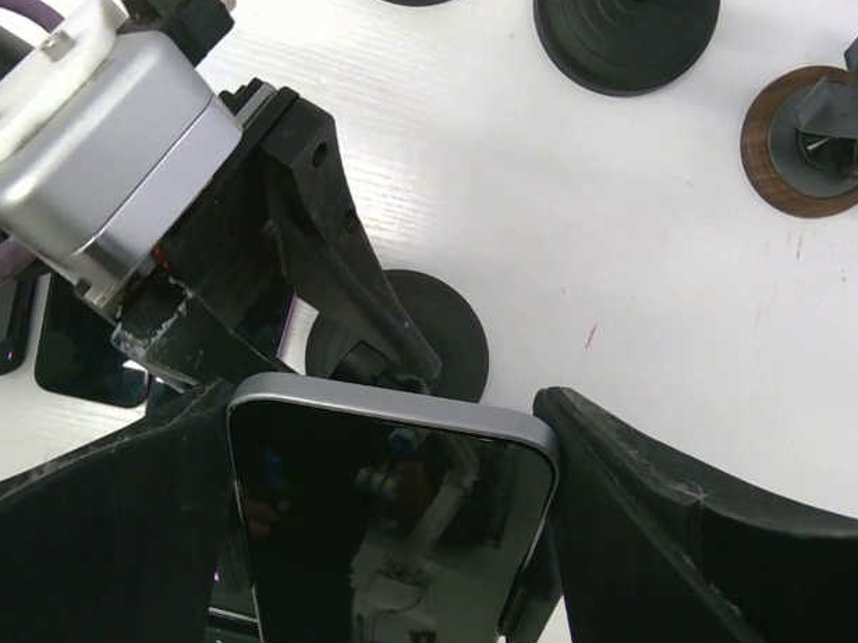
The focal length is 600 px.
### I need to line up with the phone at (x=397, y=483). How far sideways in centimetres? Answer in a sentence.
The left-right offset of the phone at (x=397, y=483) with respect to the end effector is 0.2cm to the right.

